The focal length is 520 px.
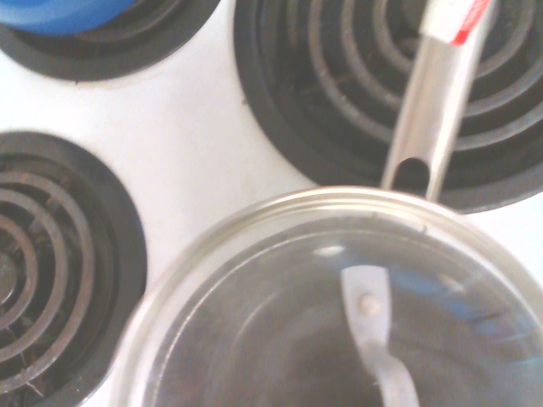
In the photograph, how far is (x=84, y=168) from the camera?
322mm

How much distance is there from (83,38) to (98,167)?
0.278ft

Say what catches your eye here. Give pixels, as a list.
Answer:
- clear glass lid (279, 324)

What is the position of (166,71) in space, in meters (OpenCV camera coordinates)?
(-0.067, -0.084, 0.334)

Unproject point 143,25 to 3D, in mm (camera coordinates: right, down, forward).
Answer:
(-81, -112, 329)

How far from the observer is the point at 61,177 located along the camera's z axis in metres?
0.322

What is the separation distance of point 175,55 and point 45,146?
10.0 centimetres

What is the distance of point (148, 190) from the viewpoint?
0.319m

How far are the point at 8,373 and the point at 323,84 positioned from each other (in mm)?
245

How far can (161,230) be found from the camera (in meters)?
0.313

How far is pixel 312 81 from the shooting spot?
0.318 meters

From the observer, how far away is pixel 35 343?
29.9cm

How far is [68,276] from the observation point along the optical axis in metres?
0.303

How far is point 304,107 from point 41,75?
0.172 m

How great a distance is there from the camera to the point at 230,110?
324mm
